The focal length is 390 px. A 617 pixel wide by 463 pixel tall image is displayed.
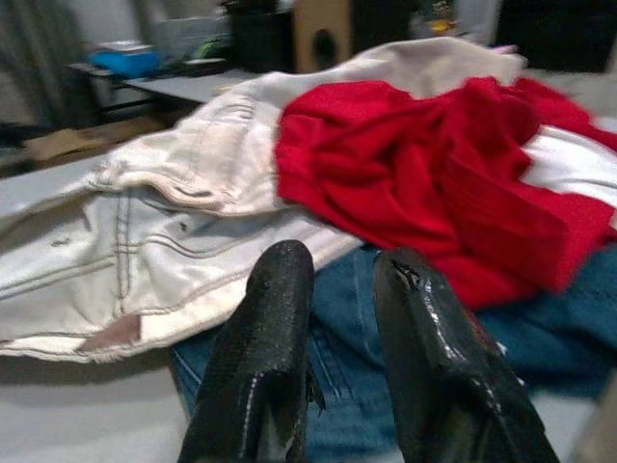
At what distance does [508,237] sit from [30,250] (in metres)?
0.314

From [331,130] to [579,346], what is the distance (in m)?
0.237

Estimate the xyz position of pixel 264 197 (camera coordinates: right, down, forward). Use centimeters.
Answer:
(-3.6, -2.9, 31.0)

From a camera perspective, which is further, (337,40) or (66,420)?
(337,40)

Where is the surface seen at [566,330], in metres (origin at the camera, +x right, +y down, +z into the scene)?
(0.133, 0.050, 0.204)

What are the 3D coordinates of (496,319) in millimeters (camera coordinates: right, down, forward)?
(104, 48, 221)

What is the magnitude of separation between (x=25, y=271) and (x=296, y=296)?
270 mm

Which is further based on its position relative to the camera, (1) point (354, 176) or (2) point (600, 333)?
(1) point (354, 176)

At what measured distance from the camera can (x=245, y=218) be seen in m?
0.313

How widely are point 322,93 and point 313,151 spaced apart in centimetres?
10.8

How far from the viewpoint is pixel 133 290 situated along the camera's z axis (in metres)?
0.270

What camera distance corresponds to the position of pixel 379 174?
0.879ft

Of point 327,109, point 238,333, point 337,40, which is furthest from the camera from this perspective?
point 337,40

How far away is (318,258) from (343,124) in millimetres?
135

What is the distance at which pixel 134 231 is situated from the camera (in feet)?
0.955

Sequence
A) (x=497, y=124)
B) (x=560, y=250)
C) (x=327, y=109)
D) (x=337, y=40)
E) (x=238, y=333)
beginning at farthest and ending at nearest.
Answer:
(x=337, y=40)
(x=327, y=109)
(x=497, y=124)
(x=560, y=250)
(x=238, y=333)

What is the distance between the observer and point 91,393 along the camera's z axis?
0.826 feet

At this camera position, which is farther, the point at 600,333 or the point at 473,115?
the point at 473,115

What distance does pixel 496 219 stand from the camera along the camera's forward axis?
0.211 m

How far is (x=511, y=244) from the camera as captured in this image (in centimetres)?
20.3

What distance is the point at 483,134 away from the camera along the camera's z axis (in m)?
0.254

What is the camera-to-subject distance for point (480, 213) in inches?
8.62

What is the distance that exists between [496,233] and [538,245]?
0.022 meters
